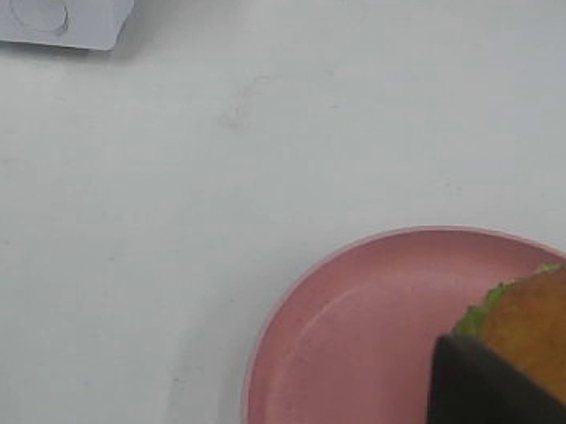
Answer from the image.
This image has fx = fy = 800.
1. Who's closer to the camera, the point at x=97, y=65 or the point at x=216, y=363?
The point at x=216, y=363.
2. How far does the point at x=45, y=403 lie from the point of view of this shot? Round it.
37 centimetres.
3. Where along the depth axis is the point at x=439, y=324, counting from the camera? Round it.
40 centimetres.
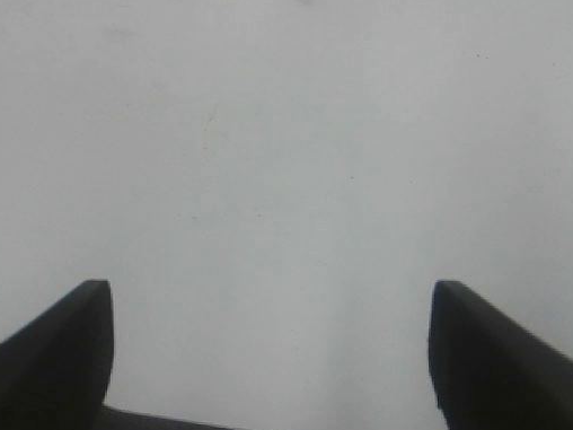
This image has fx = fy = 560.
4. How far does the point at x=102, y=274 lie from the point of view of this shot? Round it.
35 centimetres.
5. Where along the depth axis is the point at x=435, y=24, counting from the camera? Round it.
41 centimetres.
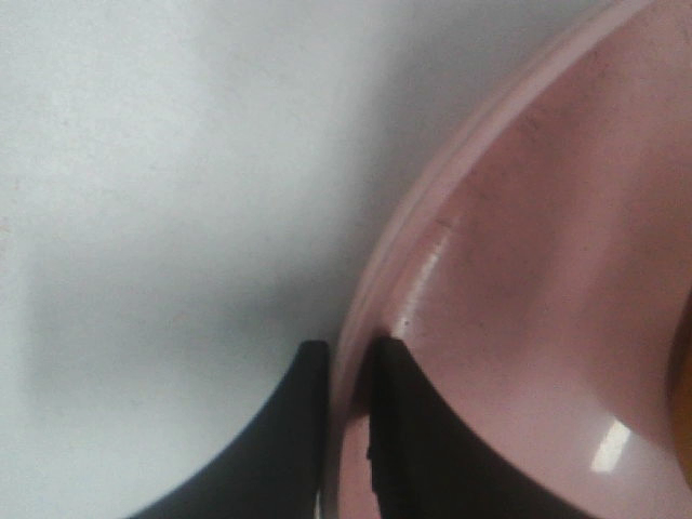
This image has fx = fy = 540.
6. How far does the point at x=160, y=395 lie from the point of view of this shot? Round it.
12 centimetres.
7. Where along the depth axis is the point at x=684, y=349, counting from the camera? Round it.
12 centimetres.
